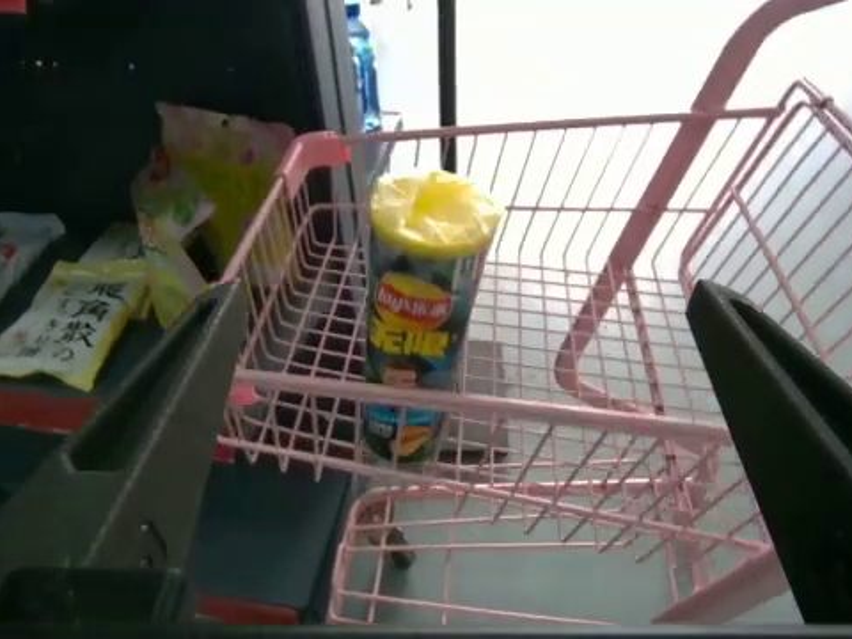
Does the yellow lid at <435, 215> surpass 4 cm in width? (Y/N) Y
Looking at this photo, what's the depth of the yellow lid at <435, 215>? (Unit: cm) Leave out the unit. 28.1
